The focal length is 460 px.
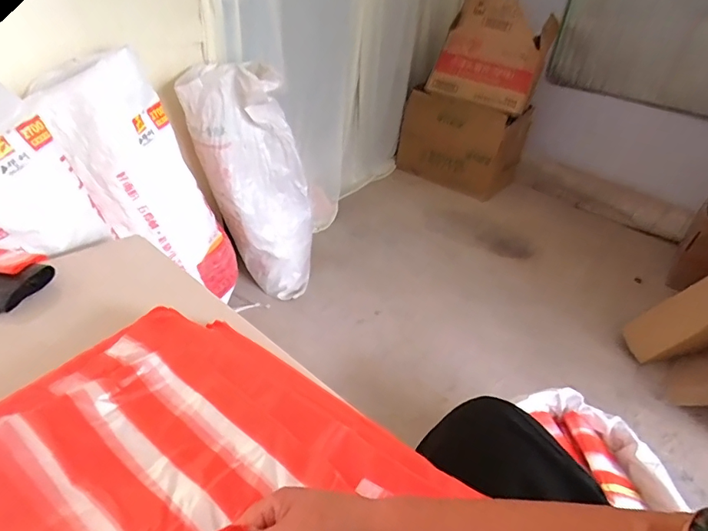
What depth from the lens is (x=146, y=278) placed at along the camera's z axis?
808 mm

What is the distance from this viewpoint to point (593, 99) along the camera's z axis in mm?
2079

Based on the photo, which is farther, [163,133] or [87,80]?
[163,133]

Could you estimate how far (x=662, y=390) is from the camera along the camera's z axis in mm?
1315

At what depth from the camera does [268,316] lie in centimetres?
140.6

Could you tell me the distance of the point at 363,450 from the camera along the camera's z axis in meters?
0.54

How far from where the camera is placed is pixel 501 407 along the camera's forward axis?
62.6 centimetres

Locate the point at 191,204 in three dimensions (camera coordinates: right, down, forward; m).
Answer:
(-0.404, -0.152, 1.142)

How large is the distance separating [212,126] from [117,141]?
0.856 ft

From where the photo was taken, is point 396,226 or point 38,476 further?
point 396,226

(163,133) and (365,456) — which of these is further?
(163,133)

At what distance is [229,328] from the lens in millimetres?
703

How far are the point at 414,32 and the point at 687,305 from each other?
5.259ft

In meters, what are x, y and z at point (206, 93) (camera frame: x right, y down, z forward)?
(-0.366, -0.427, 1.142)

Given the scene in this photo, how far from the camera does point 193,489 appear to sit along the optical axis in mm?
478

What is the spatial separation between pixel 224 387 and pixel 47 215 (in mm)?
567

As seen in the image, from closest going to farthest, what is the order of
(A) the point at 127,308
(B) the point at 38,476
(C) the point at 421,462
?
(B) the point at 38,476 < (C) the point at 421,462 < (A) the point at 127,308

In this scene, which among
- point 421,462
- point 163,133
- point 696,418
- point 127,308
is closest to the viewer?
point 421,462

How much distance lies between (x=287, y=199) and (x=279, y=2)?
0.71 metres

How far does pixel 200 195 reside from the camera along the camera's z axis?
1.16m

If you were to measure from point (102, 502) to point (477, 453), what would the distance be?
1.441 ft

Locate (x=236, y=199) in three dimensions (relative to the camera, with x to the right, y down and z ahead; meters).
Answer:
(-0.332, -0.187, 1.294)

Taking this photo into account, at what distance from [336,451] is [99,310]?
1.512 ft
